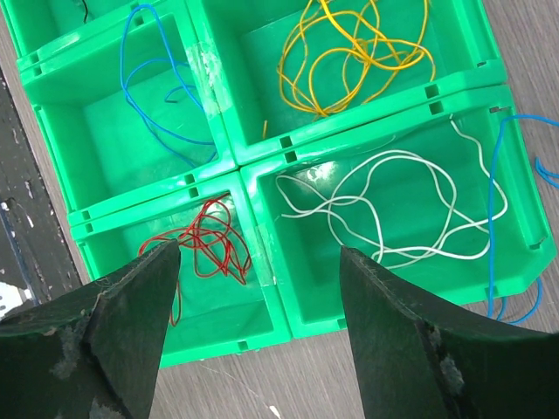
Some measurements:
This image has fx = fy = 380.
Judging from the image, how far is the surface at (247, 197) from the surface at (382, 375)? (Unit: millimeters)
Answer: 166 millimeters
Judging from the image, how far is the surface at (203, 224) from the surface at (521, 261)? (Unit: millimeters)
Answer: 239 millimeters
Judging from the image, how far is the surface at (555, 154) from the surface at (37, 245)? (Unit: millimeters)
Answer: 469 millimeters
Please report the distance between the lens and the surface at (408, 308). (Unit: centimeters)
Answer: 8.5 centimeters
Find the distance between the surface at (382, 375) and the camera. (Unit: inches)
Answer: 3.8 inches
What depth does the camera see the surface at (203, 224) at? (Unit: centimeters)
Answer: 33.5 centimeters
